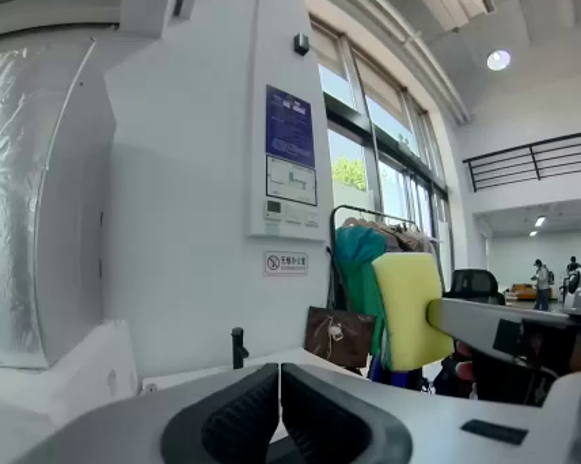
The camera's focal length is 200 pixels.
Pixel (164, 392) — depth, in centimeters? 5.8 cm
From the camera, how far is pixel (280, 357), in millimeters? 795 mm
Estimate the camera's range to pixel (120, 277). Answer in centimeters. 56.9 cm
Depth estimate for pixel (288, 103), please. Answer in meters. 1.128 m
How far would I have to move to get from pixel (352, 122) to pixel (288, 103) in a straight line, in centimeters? 106.9 cm
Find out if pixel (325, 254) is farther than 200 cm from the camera no
